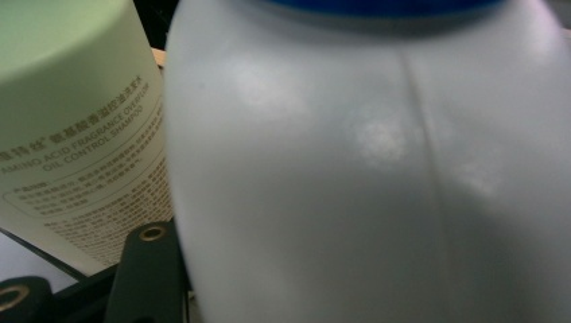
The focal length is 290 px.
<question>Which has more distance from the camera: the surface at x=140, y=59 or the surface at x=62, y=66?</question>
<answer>the surface at x=140, y=59</answer>
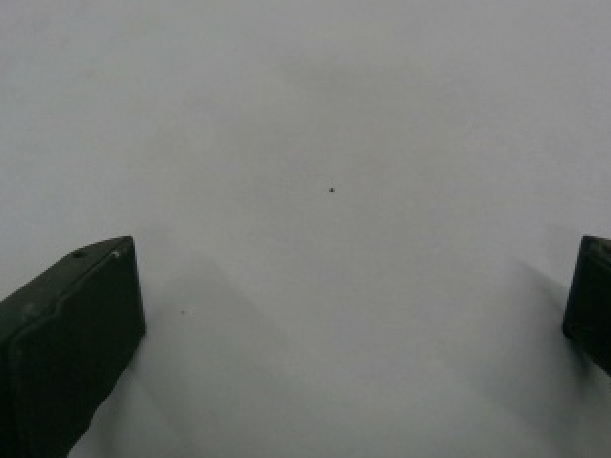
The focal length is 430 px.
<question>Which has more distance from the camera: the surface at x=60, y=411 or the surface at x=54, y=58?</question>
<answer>the surface at x=54, y=58</answer>
